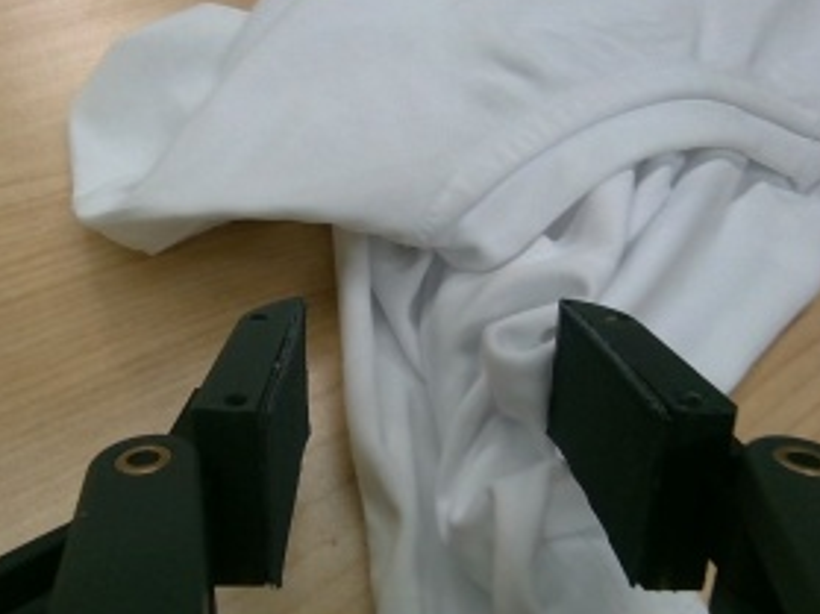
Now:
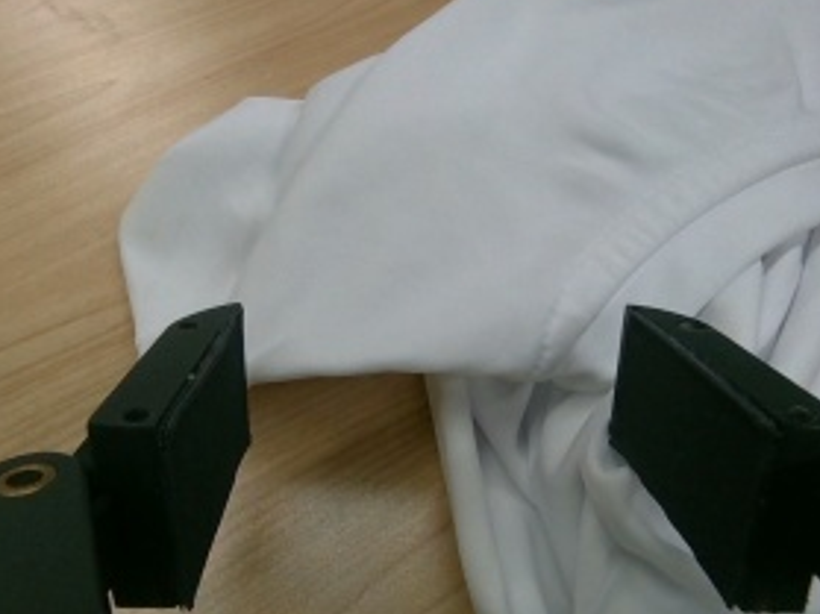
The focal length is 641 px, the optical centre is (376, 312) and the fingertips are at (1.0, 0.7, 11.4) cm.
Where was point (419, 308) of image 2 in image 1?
[327, 171]
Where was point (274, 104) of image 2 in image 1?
[224, 11]
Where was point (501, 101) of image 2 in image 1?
[424, 15]
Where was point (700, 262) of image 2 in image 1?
[581, 163]
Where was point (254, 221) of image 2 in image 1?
[194, 110]
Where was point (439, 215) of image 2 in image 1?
[355, 101]
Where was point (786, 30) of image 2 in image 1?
[699, 1]
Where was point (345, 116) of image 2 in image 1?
[286, 20]
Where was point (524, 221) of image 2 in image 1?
[431, 114]
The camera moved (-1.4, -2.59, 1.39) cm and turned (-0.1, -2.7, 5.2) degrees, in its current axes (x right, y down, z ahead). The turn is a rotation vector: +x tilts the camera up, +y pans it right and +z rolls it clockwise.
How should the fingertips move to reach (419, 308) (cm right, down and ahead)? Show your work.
In image 1: (327, 171)
Lens distortion: small
Corrected for the turn = (327, 171) rotated by (0.1, 2.7, -5.2) degrees = (345, 174)
Parallax in y = 174 - 308 = -134 px
Pixels from centre = 174 - 312 = -138 px
Depth = (focal length * move down - pixels from centre * move ahead) / parallax = (641 * (-2.59) - (-138) * 1.39) / (-134) = (-1660.19 - (-191.82)) / (-134) = -1468.37 / (-134) = 11.0 cm
Right of the camera = (x - centre x) * depth / focal length = (419 - 376) * 11.0 / 641 = 0.7 cm
Down from the camera = (y - centre y) * depth / focal length = (308 - 312) * 11.0 / 641 = -0.1 cm
From the fingertips = (right, down, depth) - fingertips = (0.7, -0.1, 11.0) - (1.0, 0.7, 11.4) = (-0.3, -0.8, -0.4) cm
Is that point where the fingertips would close? yes
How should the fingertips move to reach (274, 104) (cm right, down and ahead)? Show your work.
In image 1: (224, 11)
Lens distortion: small
Corrected for the turn = (224, 11) rotated by (0.1, 2.7, -5.2) degrees = (229, 26)
Parallax in y = 26 - 104 = -78 px
Pixels from centre = 26 - 312 = -286 px
Depth = (focal length * move down - pixels from centre * move ahead) / parallax = (641 * (-2.59) - (-286) * 1.39) / (-78) = (-1660.19 - (-397.54)) / (-78) = -1262.65 / (-78) = 16.2 cm
Right of the camera = (x - centre x) * depth / focal length = (274 - 376) * 16.2 / 641 = -2.6 cm
Down from the camera = (y - centre y) * depth / focal length = (104 - 312) * 16.2 / 641 = -5.3 cm
From the fingertips = (right, down, depth) - fingertips = (-2.6, -5.3, 16.2) - (1.0, 0.7, 11.4) = (-3.6, -6.0, 4.8) cm
Is that point where the fingertips would close? no
